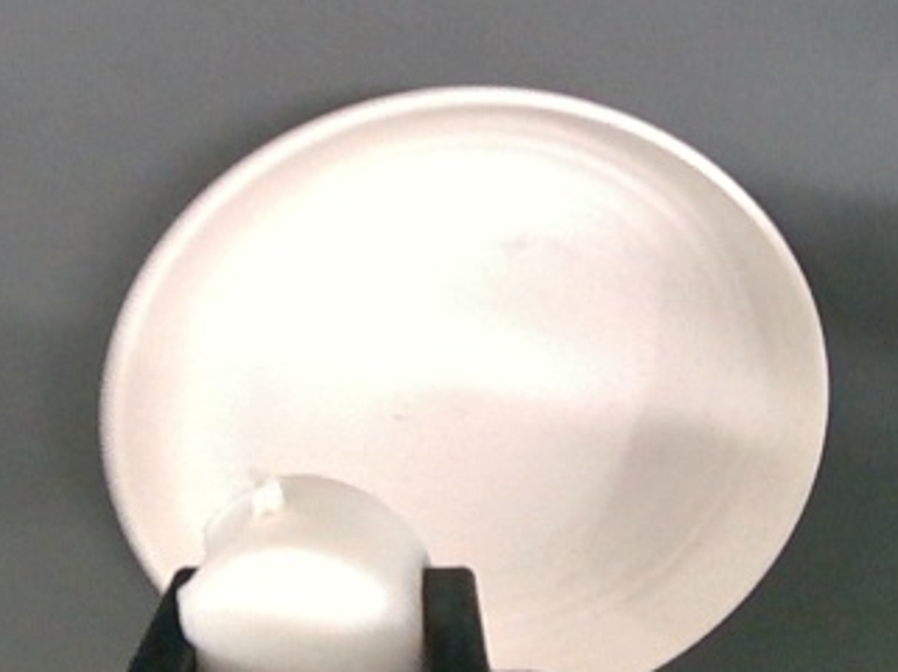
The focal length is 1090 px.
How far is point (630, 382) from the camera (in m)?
0.31
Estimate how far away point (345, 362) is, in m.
0.31
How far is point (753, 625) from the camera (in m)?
0.35
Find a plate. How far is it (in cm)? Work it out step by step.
Position in the image: (488, 309)
Edges: (134, 283), (818, 454)
Span in pixels = √((818 - 134)² + (454 - 283)²) = 705 px
Real span ≈ 19.1 cm
Depth = focal length × real span / span in pixels = 1090 × 19.1 / 705 = 29.5 cm
